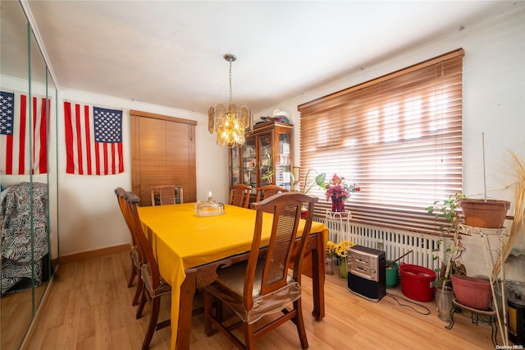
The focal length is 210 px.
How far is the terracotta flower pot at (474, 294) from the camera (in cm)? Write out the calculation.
Opposite edges: (453, 291), (491, 291)
Real size ≈ 30.2 cm
Apparent size = 491 - 453 = 38 px
Depth = focal length · real size / apparent size = 210 · 30.2 / 38 = 166.9 cm
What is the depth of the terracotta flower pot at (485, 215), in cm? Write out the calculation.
Opposite edges: (459, 204), (509, 208)
Real size ≈ 35.8 cm
Apparent size = √((509 - 459)² + (208 - 204)²) = 50 px
Depth = focal length · real size / apparent size = 210 · 35.8 / 50 = 150.4 cm
